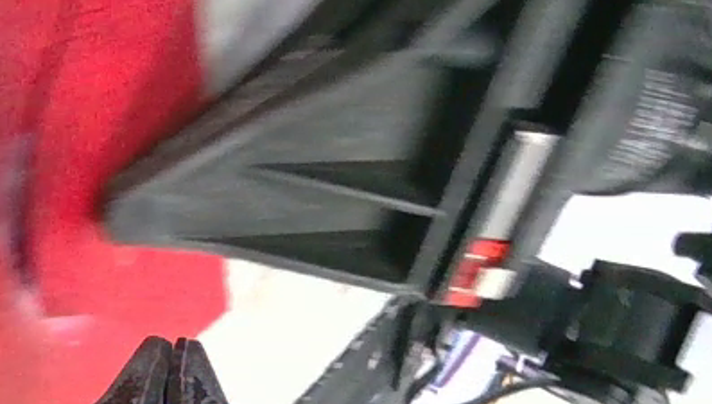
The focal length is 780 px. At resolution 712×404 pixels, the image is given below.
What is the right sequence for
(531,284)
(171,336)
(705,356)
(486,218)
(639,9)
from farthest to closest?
(531,284) → (705,356) → (171,336) → (486,218) → (639,9)

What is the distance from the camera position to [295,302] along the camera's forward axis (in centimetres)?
32.1

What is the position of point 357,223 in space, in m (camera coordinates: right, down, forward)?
(0.000, 0.006, 0.202)

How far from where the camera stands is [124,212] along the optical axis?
0.176 metres

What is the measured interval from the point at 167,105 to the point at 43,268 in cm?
5.3

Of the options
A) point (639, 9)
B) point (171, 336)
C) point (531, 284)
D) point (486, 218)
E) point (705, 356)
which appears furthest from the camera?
point (531, 284)

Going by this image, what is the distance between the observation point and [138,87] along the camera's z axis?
0.183m

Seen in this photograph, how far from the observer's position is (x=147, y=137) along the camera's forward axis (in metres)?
0.193

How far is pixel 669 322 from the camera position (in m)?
0.471

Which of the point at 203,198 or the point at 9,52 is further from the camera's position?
the point at 203,198

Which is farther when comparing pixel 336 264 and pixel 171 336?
pixel 171 336

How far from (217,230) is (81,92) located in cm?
4.7

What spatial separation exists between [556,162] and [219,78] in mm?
91

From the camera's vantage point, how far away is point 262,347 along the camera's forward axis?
30.7 cm

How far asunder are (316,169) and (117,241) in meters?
0.051

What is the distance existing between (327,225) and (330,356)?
199 millimetres

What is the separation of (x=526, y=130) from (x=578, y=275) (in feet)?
1.242

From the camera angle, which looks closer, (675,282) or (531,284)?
(675,282)

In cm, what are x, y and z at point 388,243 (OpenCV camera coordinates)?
(0.7, 1.1, 20.4)

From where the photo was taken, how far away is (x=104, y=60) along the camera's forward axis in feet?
0.555

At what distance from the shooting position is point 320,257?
19.7 cm

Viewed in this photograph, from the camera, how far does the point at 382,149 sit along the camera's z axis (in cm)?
19.3

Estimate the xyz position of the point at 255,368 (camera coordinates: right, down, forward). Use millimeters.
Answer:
(-41, 67, 308)
